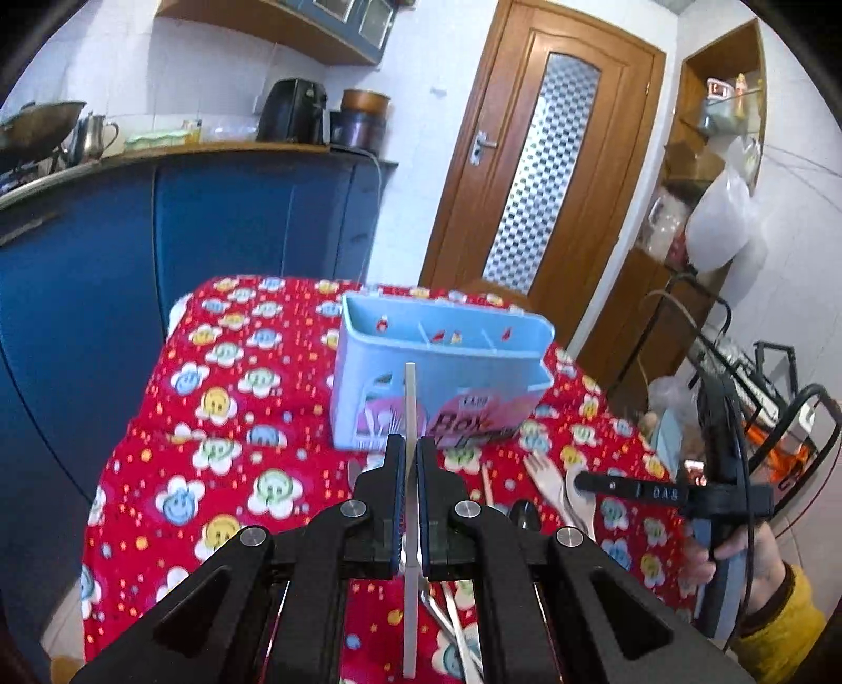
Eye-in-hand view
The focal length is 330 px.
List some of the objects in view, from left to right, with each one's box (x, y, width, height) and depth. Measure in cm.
- blue cabinet: [154, 153, 200, 163]; 77.9 cm
- black air fryer: [257, 79, 70, 66]; 84.3 cm
- light blue plastic box: [330, 293, 224, 158]; 22.9 cm
- blue cabinet: [333, 159, 55, 122]; 131.9 cm
- spoon: [346, 459, 17, 34]; 23.7 cm
- brown wooden door: [422, 0, 241, 344]; 123.4 cm
- spoon: [508, 499, 33, 33]; 22.1 cm
- white plastic bag: [648, 376, 49, 49]; 53.1 cm

